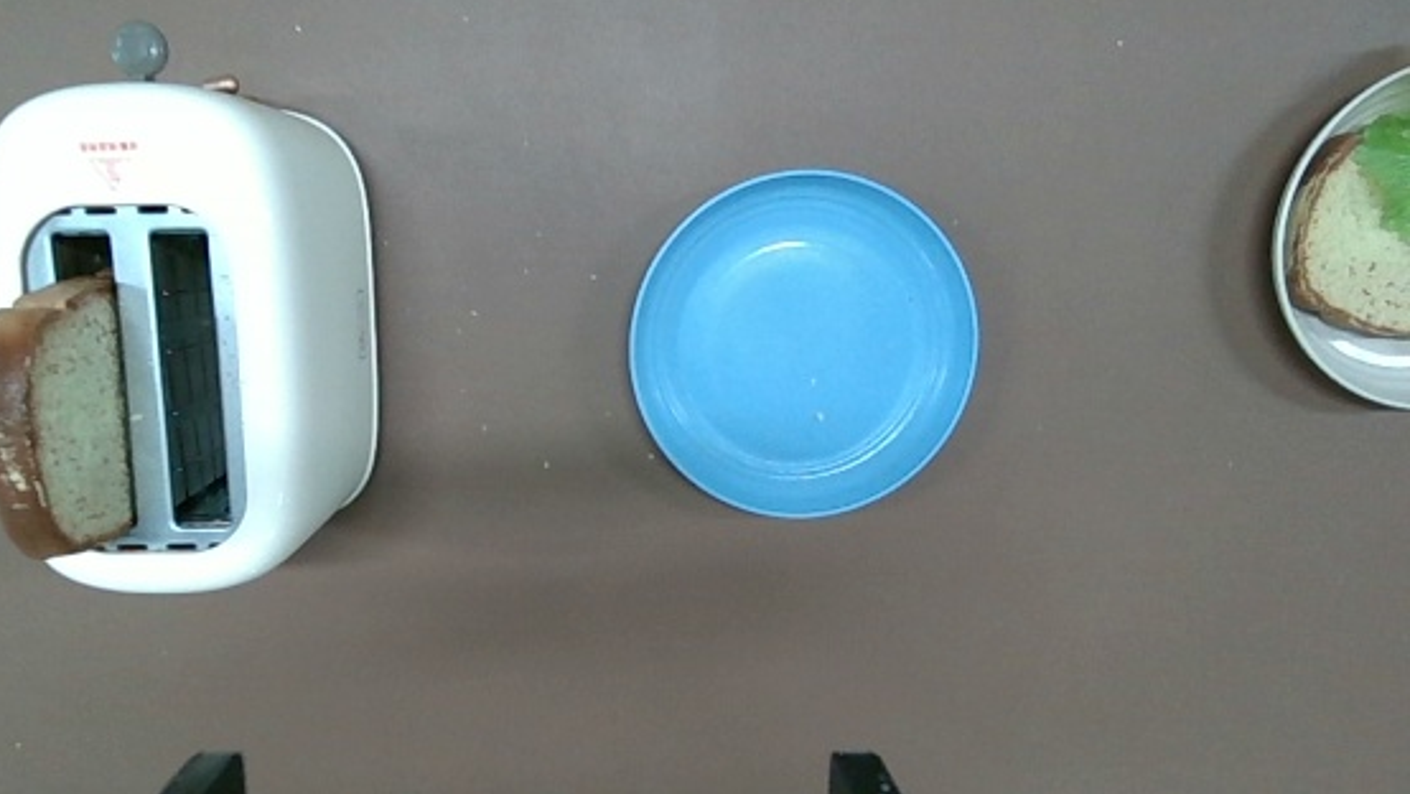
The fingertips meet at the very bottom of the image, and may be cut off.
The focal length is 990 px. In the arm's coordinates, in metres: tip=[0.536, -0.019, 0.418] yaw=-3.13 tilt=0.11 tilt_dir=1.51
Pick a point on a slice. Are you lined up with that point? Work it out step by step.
Slice: at (54, 446)
Spot straight below the gripper: (591, 364)
Gap right in the picture ≈ -0.199 m
Gap up in the picture ≈ 0.008 m (measured parallel to the ground, though from here the point appears below the landing spot)
Picture right, in the arm's axes = (cos(yaw), sin(yaw)) = (cos(-3.13), sin(-3.13)) = (-1.000, -0.012)
Picture up, in the arm's axes = (-sin(yaw), cos(yaw)) = (0.012, -1.000)
Move = gap right · picture right + gap up · picture up = -0.199 · (-1.000, -0.012) + 0.008 · (0.012, -1.000) = (0.199, -0.006) m
Target = tip + move = (0.536, -0.019) + (0.199, -0.006) = (0.735, -0.025) m
Length of the move = √(0.199² + (-0.006)²) = 0.199 m
Lined up (within 0.02 m)? 0.199 ≥ 0.02, so no
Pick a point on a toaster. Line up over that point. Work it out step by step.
Toaster: at (220, 204)
Spot straight below the gripper: (591, 364)
Gap right in the picture ≈ -0.149 m
Gap up in the picture ≈ 0.097 m
Picture right, in the arm's axes = (cos(yaw), sin(yaw)) = (cos(-3.13), sin(-3.13)) = (-1.000, -0.012)
Picture up, in the arm's axes = (-sin(yaw), cos(yaw)) = (0.012, -1.000)
Move = gap right · picture right + gap up · picture up = -0.149 · (-1.000, -0.012) + 0.097 · (0.012, -1.000) = (0.150, -0.095) m
Target = tip + move = (0.536, -0.019) + (0.150, -0.095) = (0.686, -0.114) m
Length of the move = √(0.150² + (-0.095)²) = 0.178 m
Lined up before moving (within 0.02 m)? 0.178 ≥ 0.02, so no
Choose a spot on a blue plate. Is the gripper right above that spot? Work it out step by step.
Blue plate: at (808, 327)
Spot straight below the gripper: (591, 364)
Gap right in the picture ≈ 0.126 m
Gap up in the picture ≈ 0.020 m
Picture right, in the arm's axes = (cos(yaw), sin(yaw)) = (cos(-3.13), sin(-3.13)) = (-1.000, -0.012)
Picture up, in the arm's axes = (-sin(yaw), cos(yaw)) = (0.012, -1.000)
Move = gap right · picture right + gap up · picture up = 0.126 · (-1.000, -0.012) + 0.020 · (0.012, -1.000) = (-0.126, -0.022) m
Target = tip + move = (0.536, -0.019) + (-0.126, -0.022) = (0.410, -0.041) m
Length of the move = √((-0.126)² + (-0.022)²) = 0.128 m
Lined up (within 0.02 m)? 0.128 ≥ 0.02, so no
